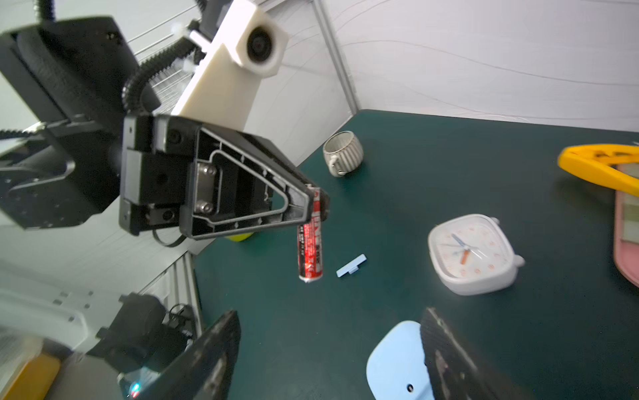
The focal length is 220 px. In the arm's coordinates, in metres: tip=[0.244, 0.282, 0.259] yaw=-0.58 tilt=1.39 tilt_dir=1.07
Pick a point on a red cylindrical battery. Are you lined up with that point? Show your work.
Red cylindrical battery: pixel (310, 249)
Where the gripper would land if lowered vertically: below the picture
Offset right in the picture ≈ -0.009 m
Offset up in the picture ≈ 0.039 m
Picture right, in the arm's axes = (cos(yaw), sin(yaw)) = (cos(-0.58), sin(-0.58)) = (0.836, -0.548)
Picture up, in the arm's axes = (-sin(yaw), cos(yaw)) = (0.548, 0.836)
Move = offset right × picture right + offset up × picture up = -0.009 × (0.836, -0.548) + 0.039 × (0.548, 0.836) = (0.014, 0.038) m
Target = tip + move = (0.244, 0.282) + (0.014, 0.038) = (0.258, 0.320) m
Distance to move = √(0.014² + 0.038²) = 0.040 m
Lined up (within 0.02 m)? 0.040 ≥ 0.02, so no
